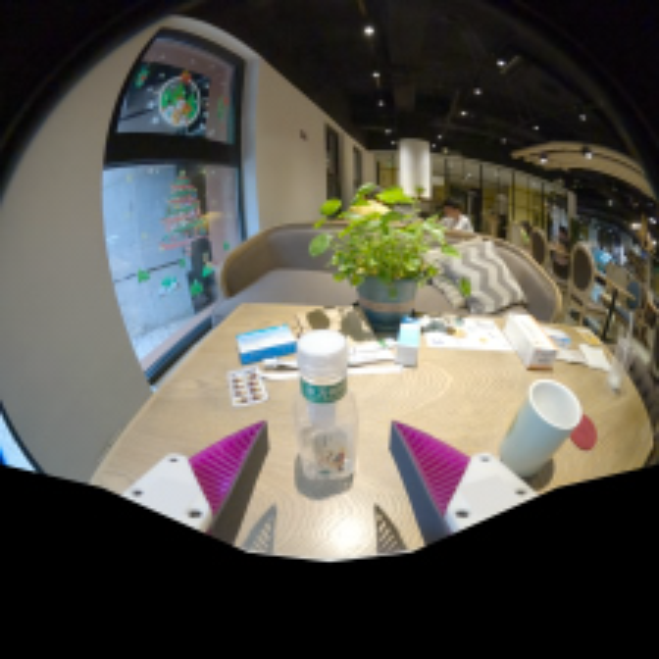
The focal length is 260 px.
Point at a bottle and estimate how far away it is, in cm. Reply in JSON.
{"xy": [325, 413], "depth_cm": 20.3}
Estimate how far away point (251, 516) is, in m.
0.199
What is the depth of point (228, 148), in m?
1.259
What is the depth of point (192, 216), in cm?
114.6
